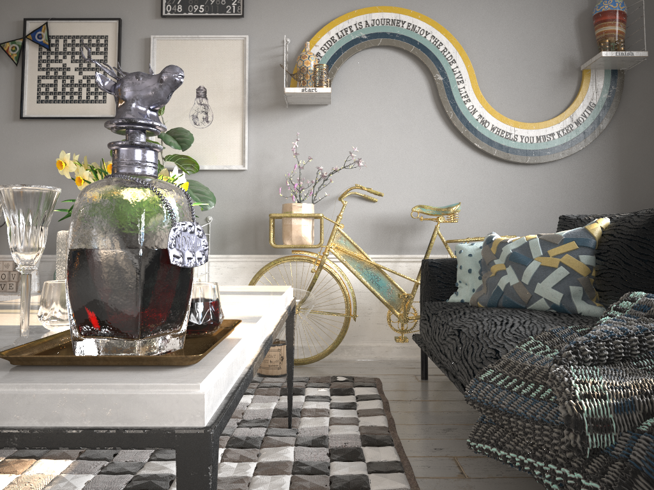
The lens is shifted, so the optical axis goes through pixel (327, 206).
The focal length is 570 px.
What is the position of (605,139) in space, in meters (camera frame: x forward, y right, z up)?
(3.33, 1.64, 0.40)

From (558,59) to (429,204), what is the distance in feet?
3.82

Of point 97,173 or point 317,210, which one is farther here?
point 317,210

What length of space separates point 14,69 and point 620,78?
11.8ft

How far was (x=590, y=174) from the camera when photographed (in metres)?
3.32

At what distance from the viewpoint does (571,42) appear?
3.37 meters

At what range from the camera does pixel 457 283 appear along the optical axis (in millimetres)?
2543

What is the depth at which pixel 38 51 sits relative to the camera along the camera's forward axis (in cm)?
335

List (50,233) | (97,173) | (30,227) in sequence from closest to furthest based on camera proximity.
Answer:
(30,227)
(97,173)
(50,233)

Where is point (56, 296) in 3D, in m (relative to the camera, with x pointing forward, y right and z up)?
(0.93, -0.44, -0.15)

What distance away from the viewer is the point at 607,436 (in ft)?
2.68

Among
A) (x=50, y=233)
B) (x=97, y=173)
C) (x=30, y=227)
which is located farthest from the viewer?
(x=50, y=233)

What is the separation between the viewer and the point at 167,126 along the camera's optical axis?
3.32 m

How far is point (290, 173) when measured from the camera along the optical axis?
3321mm

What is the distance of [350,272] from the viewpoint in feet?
10.8

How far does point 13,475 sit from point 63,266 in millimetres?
790

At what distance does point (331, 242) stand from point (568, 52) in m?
1.82

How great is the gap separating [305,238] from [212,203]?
0.53 meters

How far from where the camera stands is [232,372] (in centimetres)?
74

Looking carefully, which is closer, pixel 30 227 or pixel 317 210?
pixel 30 227

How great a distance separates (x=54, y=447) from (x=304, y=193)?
2.77 m

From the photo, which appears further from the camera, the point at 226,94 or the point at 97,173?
the point at 226,94

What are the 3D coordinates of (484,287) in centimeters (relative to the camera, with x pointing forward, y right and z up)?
(226, 63, -32)
